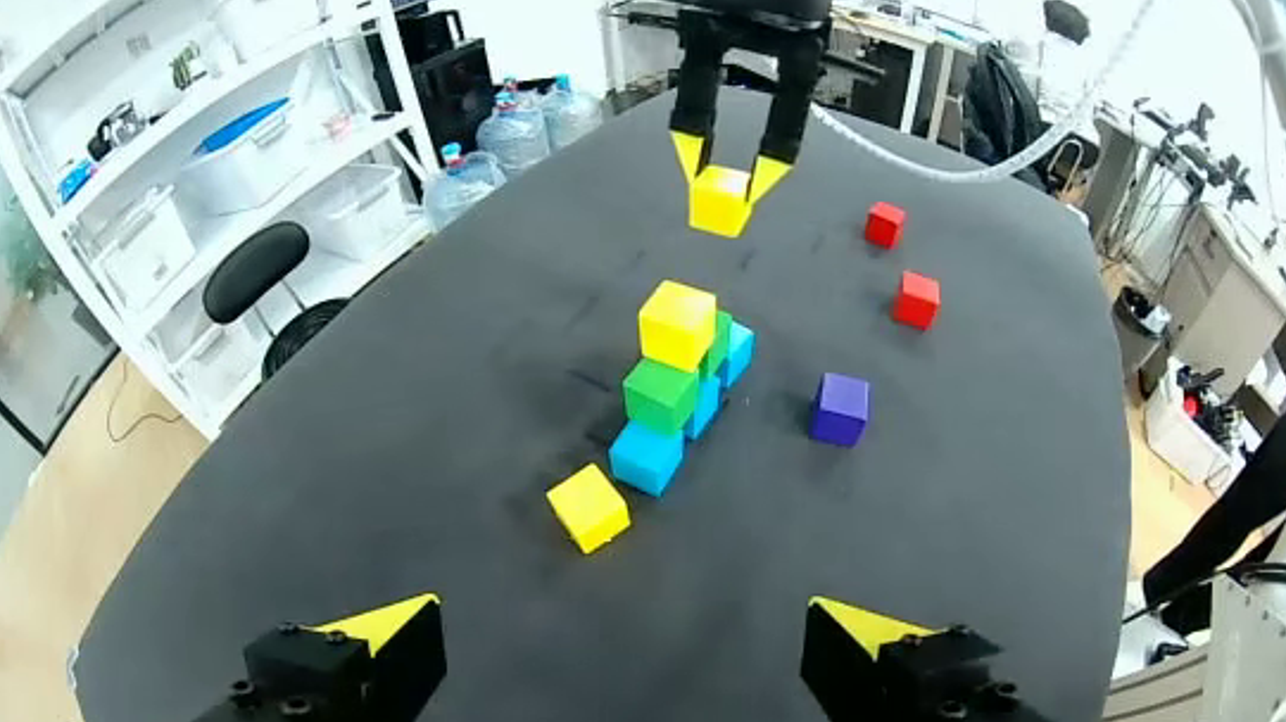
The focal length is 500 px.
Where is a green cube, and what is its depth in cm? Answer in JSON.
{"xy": [659, 393], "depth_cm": 25.1}
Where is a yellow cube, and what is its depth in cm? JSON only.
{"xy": [585, 504], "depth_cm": 25.3}
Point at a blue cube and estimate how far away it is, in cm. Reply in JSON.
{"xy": [643, 457], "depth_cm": 26.4}
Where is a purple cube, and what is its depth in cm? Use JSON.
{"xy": [840, 412], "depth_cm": 26.9}
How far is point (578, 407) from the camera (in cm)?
32.5
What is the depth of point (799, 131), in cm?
22.4
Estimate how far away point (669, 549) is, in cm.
26.3
